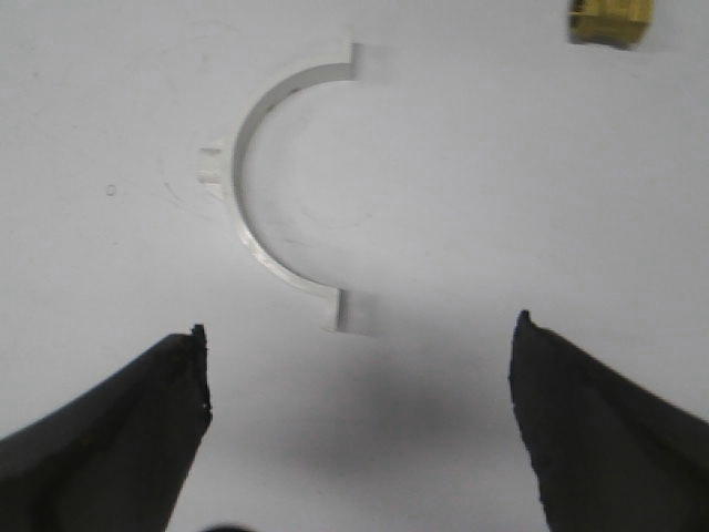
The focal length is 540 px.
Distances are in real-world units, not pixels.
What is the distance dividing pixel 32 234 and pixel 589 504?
11.17 inches

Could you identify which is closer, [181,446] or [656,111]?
[181,446]

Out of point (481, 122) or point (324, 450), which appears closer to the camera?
point (324, 450)

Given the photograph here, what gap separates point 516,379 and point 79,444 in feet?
0.282

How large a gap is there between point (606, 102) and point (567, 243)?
80 millimetres

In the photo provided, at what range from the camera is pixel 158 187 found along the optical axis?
11.20 inches

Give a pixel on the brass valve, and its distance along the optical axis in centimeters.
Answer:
[609, 20], 28.0 centimeters

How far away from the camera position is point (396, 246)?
28.0 cm

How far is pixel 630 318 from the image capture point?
27.6 cm

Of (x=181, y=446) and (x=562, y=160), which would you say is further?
(x=562, y=160)

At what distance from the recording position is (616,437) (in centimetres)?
8.0

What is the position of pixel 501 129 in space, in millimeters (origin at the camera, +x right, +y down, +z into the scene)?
(78, -60, 290)

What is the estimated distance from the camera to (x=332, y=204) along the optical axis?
0.931 ft

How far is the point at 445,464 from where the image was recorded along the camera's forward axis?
0.266 meters

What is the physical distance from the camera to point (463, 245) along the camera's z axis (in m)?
0.281

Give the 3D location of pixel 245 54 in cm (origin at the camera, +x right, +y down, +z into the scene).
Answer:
(-6.0, -10.1, 29.6)

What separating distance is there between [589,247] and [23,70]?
0.313 metres

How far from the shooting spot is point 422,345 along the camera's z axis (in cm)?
27.4
